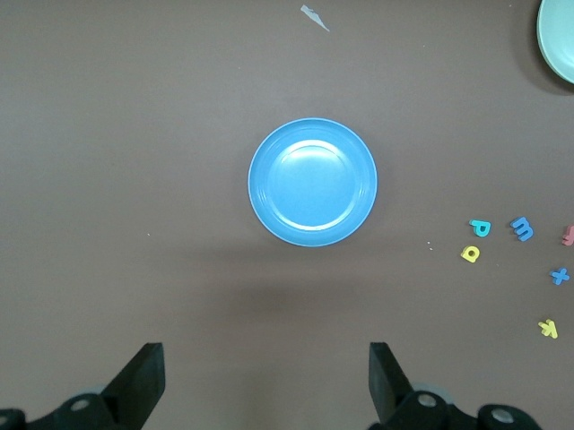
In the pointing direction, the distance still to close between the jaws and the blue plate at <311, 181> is 39.6cm.
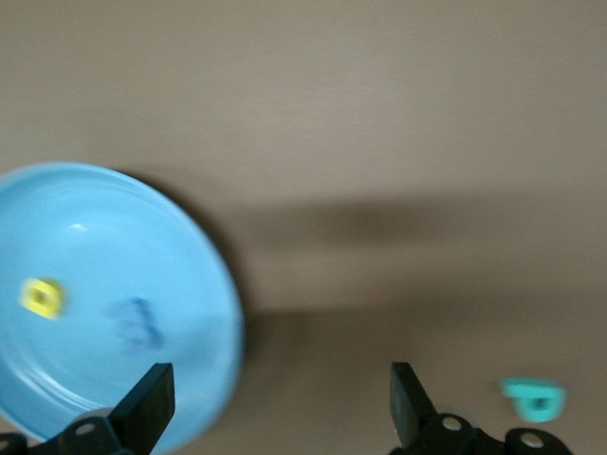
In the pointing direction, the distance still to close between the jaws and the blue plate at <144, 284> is 7.9cm.
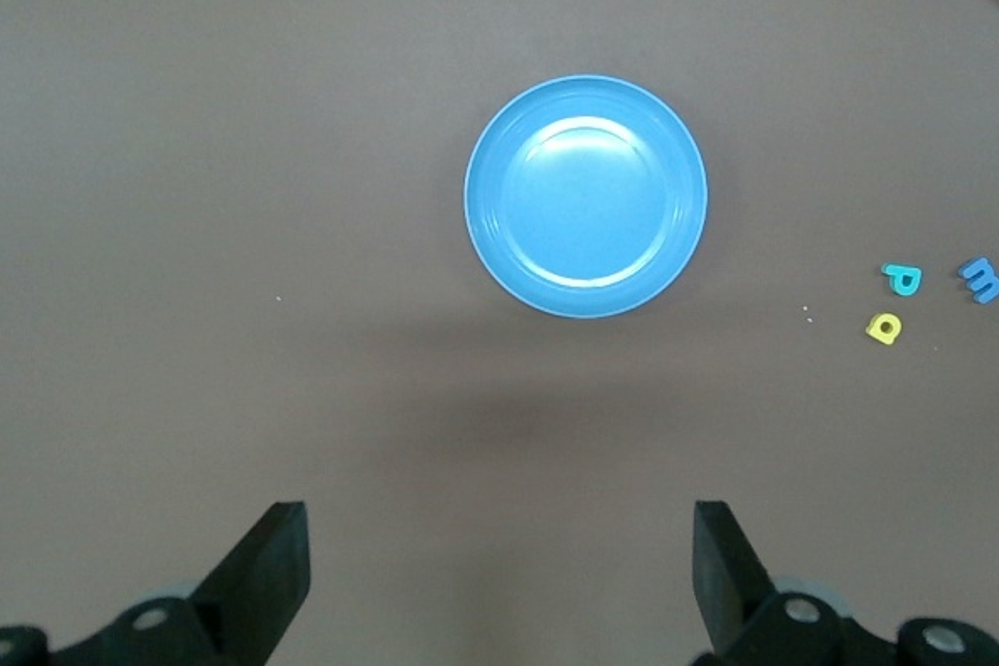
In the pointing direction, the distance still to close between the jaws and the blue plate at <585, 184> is 39.5cm.
